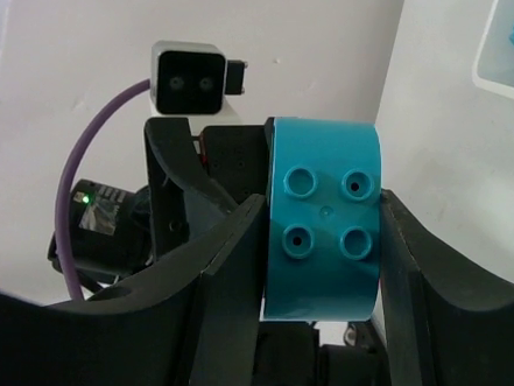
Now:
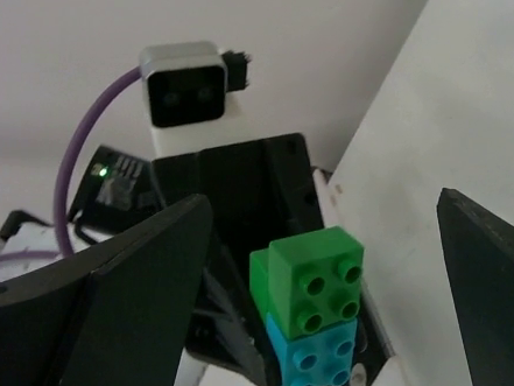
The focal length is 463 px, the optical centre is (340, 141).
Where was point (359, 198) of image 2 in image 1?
hidden
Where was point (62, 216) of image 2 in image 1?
moved
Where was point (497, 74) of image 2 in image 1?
[453, 91]
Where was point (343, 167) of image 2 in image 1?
hidden
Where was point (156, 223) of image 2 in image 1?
on the gripper
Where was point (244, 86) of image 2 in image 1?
moved
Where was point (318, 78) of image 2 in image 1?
hidden
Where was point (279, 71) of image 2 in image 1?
hidden
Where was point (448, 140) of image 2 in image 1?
[428, 167]
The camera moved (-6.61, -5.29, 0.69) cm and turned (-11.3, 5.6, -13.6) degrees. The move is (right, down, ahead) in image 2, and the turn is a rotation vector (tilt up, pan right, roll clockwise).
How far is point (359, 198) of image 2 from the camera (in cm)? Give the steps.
In image 1: hidden, so can't triangulate
Depth ≈ 62.3 cm
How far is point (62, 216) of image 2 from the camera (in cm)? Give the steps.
In image 1: it moved, so can't triangulate
Depth ≈ 29.9 cm
